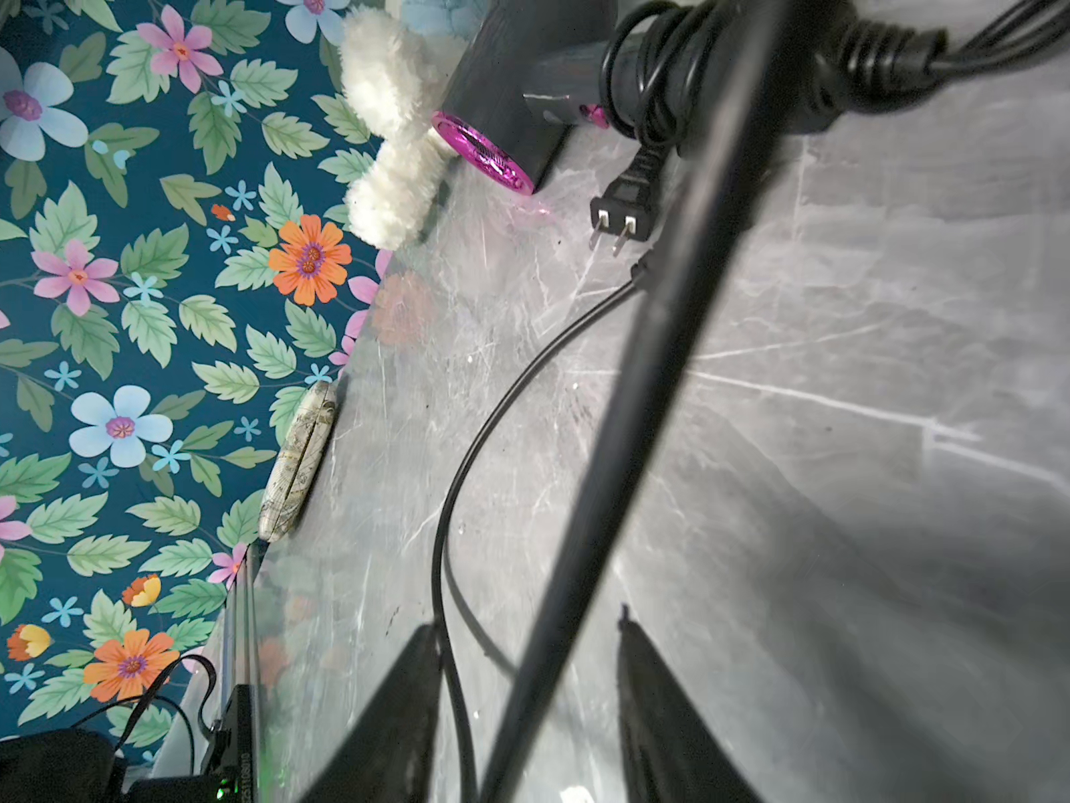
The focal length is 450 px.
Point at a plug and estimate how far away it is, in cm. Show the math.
Pixel: (624, 210)
Endpoints: (601, 195), (658, 204)
Apparent span = √((658 - 601)² + (204 - 195)²) = 58 px
True span ≈ 2.5 cm
Distance = focal length · true span / apparent span = 450 · 2.5 / 58 = 19.4 cm
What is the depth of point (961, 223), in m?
0.114
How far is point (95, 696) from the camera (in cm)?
55.2
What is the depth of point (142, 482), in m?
0.535
